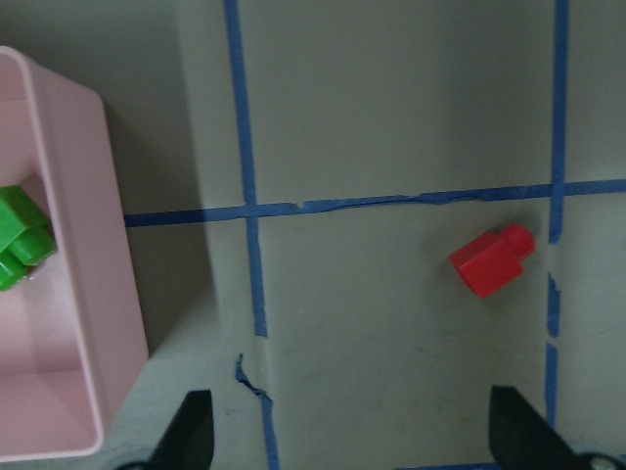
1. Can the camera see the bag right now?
Nope
